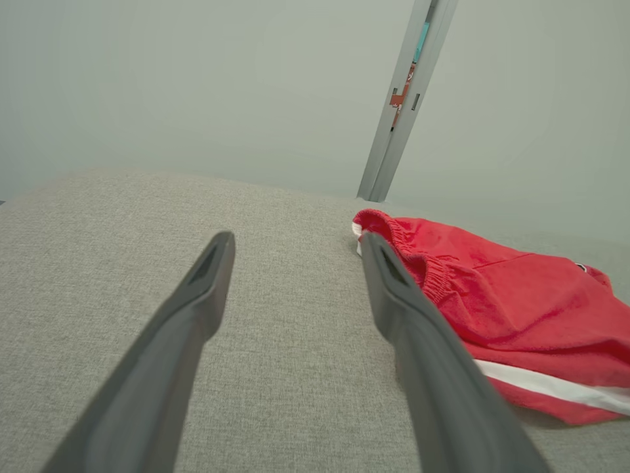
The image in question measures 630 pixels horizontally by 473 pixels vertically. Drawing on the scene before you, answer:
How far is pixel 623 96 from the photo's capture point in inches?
28.45

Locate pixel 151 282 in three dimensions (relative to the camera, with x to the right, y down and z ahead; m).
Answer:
(-0.133, 0.038, 0.252)

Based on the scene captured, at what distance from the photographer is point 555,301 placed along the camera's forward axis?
0.27 m

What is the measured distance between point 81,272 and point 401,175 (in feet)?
2.29

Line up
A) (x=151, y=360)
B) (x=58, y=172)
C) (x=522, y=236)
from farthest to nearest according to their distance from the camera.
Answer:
(x=58, y=172) > (x=522, y=236) > (x=151, y=360)

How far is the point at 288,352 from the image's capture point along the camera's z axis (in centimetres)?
22.7

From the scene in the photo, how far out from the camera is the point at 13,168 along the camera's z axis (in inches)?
27.73

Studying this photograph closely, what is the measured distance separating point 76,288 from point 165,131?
0.55 m

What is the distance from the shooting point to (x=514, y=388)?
0.22 meters

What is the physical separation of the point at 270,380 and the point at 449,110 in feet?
2.31

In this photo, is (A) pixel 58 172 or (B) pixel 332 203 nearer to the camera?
(B) pixel 332 203

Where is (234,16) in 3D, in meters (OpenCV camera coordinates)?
(-0.153, -0.421, 0.585)

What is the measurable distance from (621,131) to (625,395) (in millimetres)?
799

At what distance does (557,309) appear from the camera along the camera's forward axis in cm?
26.6

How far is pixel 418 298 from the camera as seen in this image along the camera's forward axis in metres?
0.08

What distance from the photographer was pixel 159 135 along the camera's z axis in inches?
27.24

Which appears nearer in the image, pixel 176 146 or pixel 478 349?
pixel 478 349
